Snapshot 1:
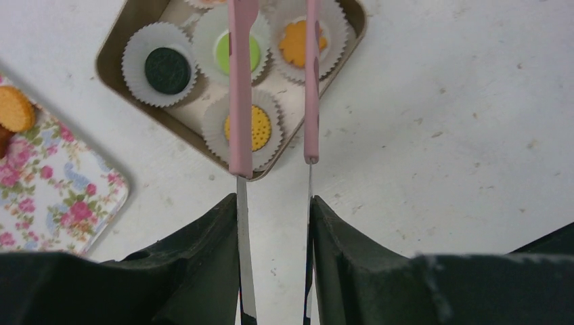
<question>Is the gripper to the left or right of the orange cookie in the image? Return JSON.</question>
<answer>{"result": "right"}</answer>
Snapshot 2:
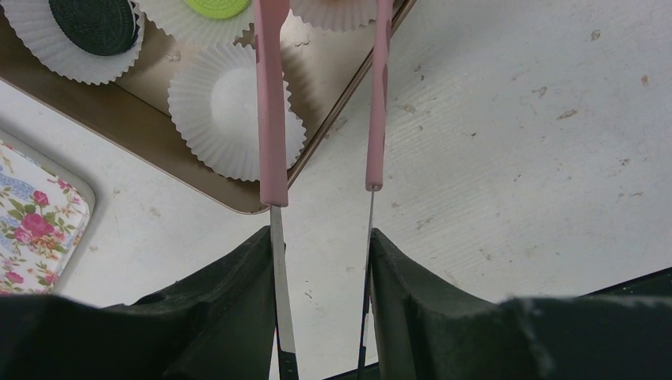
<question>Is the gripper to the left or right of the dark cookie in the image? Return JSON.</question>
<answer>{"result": "right"}</answer>
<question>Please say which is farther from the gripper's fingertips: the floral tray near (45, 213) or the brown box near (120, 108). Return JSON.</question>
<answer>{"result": "floral tray"}</answer>
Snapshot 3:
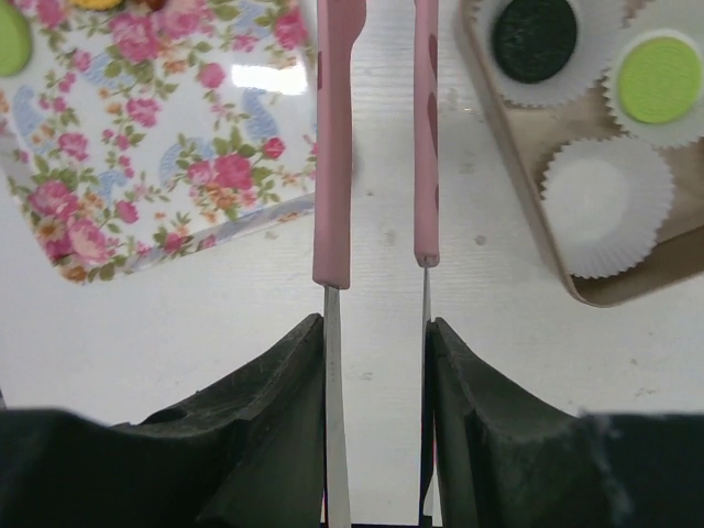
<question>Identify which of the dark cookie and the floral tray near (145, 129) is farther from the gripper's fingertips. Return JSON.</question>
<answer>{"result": "floral tray"}</answer>
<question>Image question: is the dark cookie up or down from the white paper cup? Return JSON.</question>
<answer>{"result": "up"}</answer>
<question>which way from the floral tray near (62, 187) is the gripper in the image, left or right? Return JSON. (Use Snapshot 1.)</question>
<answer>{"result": "right"}</answer>
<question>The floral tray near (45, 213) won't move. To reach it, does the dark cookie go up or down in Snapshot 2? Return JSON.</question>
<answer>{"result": "down"}</answer>
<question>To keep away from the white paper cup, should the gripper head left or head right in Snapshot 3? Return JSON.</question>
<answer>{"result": "left"}</answer>
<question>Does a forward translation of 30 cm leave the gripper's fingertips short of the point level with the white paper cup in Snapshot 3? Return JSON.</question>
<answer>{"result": false}</answer>
